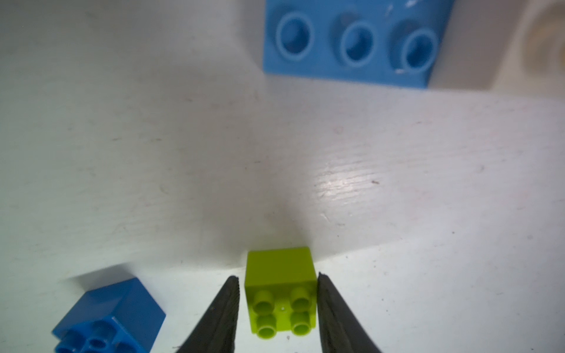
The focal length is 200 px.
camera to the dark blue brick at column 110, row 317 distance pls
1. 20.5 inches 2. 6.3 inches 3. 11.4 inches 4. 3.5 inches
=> 4. 3.5 inches
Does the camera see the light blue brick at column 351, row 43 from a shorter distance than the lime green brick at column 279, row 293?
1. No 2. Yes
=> 2. Yes
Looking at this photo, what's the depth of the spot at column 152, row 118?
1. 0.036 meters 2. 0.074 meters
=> 2. 0.074 meters
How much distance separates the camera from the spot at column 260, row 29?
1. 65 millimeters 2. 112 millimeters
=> 1. 65 millimeters
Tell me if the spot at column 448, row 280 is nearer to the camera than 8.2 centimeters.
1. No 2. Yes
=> 1. No
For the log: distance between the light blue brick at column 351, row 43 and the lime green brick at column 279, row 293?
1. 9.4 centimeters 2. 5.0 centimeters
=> 1. 9.4 centimeters
